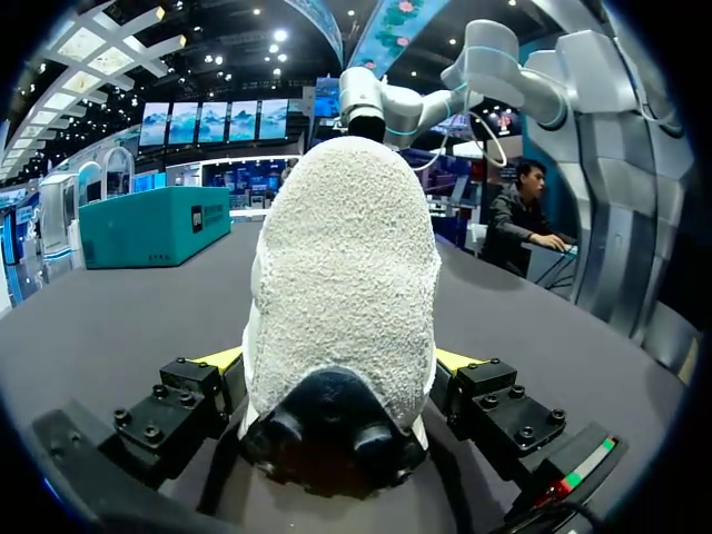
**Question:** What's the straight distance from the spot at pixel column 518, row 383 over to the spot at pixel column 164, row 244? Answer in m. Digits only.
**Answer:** 0.50

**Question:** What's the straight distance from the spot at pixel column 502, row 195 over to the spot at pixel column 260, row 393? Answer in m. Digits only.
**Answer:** 1.63

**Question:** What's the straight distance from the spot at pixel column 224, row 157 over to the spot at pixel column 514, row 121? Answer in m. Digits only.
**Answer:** 6.07

